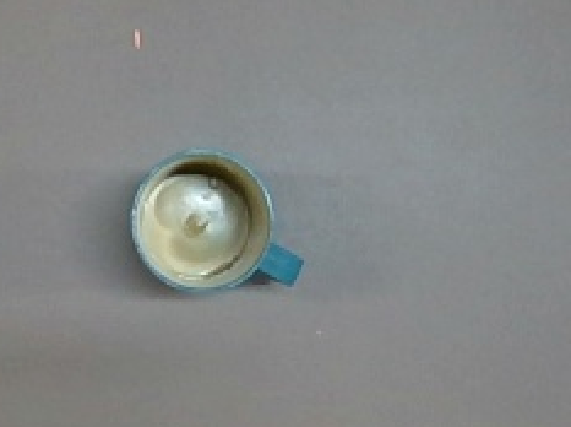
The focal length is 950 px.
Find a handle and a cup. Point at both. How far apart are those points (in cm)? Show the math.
Handle: pixel (283, 266), depth ≈ 62.0 cm
Cup: pixel (199, 209), depth ≈ 63.7 cm
Difference across the image ≈ 6.6 cm
Depth difference = 63.7 − 62.0 = 1.7 cm
Total distance = √(difference across the image² + depth difference²) = √(6.6² + 1.7²) = 6.8 cm
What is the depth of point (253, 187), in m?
0.600
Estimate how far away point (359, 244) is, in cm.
63.9
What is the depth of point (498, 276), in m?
0.639
